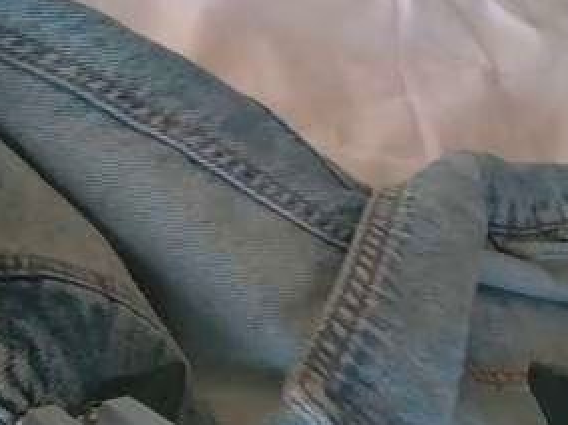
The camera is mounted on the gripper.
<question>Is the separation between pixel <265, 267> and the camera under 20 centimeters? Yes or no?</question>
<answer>No</answer>
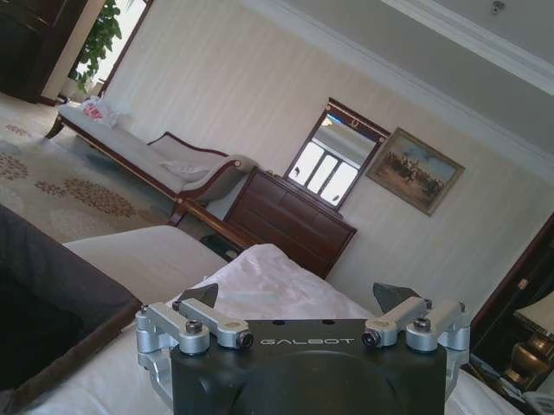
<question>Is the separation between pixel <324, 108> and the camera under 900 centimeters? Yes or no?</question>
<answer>Yes</answer>
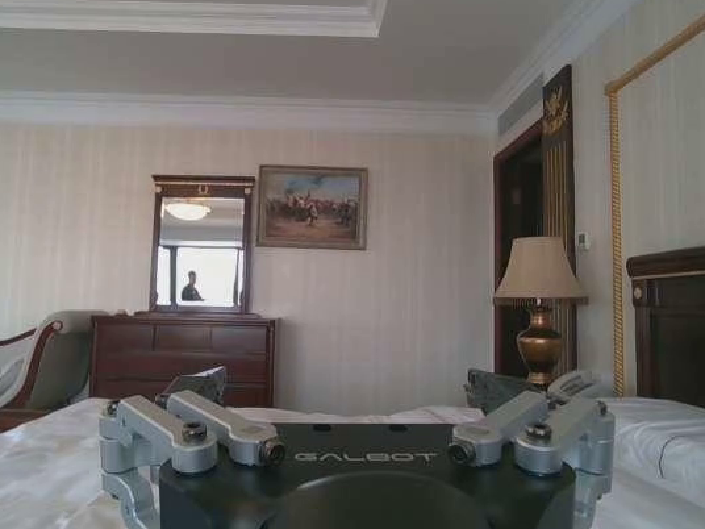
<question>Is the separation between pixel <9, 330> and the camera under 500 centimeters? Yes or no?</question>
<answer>Yes</answer>
